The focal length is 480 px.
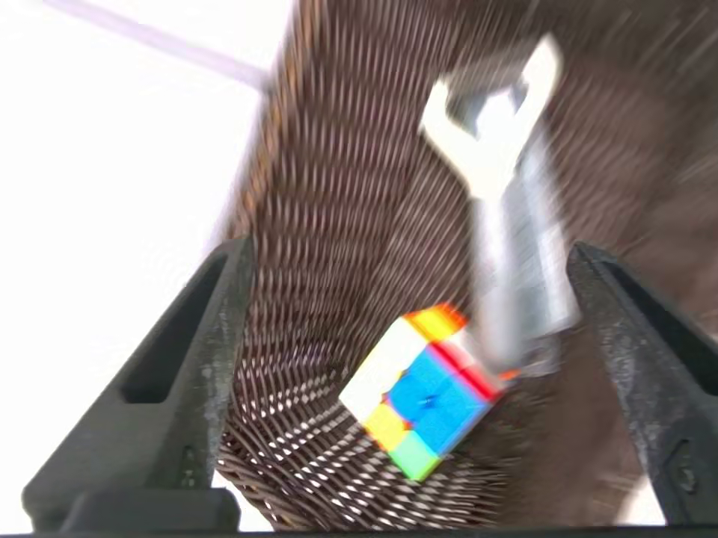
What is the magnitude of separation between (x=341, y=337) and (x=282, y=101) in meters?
0.162

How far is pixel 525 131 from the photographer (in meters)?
0.252

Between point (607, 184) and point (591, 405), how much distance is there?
0.114 m

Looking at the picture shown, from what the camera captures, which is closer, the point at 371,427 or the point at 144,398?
the point at 144,398

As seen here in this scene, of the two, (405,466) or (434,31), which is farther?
(434,31)

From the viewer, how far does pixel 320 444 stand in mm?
275

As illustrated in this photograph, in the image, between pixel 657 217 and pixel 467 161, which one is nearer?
pixel 657 217

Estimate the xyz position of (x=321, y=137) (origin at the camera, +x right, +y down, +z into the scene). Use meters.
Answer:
(-0.019, -0.067, 0.247)

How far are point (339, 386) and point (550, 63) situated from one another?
0.744ft

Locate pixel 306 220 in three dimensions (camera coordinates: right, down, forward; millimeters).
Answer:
(-29, -27, 270)

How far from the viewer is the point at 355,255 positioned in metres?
0.306

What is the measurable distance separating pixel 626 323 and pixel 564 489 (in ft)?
0.369

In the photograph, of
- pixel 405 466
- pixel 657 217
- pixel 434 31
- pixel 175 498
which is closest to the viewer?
pixel 175 498

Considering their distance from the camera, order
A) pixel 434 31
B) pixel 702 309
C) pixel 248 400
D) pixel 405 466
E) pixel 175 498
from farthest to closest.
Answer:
pixel 248 400, pixel 434 31, pixel 405 466, pixel 702 309, pixel 175 498

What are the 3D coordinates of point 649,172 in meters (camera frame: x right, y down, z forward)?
(0.141, -0.047, 0.228)

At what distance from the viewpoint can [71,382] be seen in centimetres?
25.9

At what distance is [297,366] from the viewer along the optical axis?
0.309m

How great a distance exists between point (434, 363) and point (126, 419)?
16.8 cm

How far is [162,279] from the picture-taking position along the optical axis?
25.3cm

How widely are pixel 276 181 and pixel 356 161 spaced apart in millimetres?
50

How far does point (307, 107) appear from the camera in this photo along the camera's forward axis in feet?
0.762

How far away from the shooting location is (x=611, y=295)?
102 millimetres

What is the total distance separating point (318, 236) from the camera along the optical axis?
281mm
